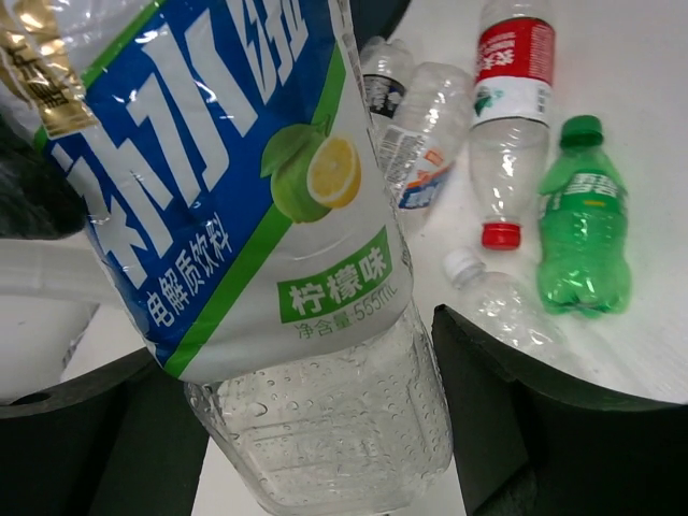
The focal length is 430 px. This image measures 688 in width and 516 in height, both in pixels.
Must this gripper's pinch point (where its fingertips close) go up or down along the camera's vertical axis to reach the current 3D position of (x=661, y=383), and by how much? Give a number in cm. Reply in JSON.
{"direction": "down", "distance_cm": 6.7}

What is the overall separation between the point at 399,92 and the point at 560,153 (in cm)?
18.1

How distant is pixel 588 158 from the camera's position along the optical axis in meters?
0.312

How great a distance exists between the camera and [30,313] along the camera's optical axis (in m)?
0.838

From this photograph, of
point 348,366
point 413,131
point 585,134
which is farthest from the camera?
point 413,131

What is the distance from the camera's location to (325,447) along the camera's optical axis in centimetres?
10.4

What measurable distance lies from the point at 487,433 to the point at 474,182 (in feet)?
0.986

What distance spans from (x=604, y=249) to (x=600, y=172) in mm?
57

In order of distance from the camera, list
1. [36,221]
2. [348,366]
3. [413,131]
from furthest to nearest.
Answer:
[413,131] → [348,366] → [36,221]

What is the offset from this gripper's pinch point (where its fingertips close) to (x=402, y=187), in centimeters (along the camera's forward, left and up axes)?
(24.2, -5.7, 8.7)

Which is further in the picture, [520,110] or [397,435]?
[520,110]

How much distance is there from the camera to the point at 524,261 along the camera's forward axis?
0.370 meters

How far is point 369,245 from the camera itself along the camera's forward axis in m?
0.078

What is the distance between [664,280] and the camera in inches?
11.99

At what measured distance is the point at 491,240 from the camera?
350 mm

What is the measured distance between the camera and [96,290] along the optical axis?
47.3 centimetres

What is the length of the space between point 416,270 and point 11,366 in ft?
3.083

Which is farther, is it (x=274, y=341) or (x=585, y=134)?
(x=585, y=134)

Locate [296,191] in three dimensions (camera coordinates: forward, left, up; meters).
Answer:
(0.068, 0.008, 0.011)

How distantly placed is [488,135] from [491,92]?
36 mm

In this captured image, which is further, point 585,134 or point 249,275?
point 585,134

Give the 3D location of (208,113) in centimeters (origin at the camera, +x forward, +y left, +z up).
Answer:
(6.0, 2.0, 2.1)

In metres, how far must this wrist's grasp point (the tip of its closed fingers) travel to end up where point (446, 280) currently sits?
0.282

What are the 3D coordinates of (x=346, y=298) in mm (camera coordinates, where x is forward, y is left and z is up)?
(79, 0, -7)

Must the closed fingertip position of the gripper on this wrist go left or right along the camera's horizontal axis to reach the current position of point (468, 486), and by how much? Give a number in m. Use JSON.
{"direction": "right", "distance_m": 0.037}

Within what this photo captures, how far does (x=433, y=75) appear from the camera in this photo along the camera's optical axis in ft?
1.275

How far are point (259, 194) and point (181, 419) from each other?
0.232 ft
